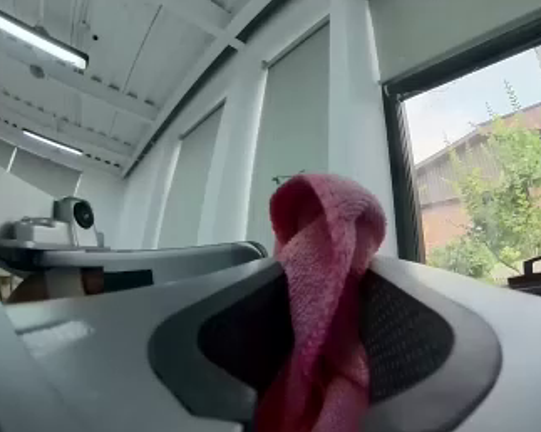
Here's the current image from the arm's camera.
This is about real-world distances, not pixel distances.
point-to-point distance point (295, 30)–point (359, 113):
1.03m.
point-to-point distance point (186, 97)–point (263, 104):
1.44m.
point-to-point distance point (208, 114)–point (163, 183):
1.03m.
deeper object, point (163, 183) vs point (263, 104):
Point (163, 183).
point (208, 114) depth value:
2.39m.
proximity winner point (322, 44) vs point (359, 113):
Point (359, 113).
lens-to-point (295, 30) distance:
1.31m.
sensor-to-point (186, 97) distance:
2.58m.
